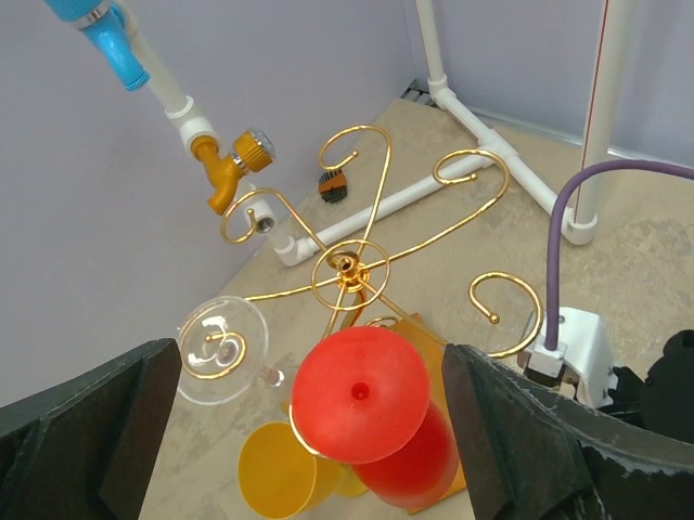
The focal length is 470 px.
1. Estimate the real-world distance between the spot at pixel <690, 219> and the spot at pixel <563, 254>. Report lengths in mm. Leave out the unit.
160
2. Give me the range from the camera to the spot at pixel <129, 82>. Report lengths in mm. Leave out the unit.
329
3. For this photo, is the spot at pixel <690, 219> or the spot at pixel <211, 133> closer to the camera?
spot at pixel <211, 133>
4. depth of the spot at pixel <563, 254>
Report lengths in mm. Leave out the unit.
631
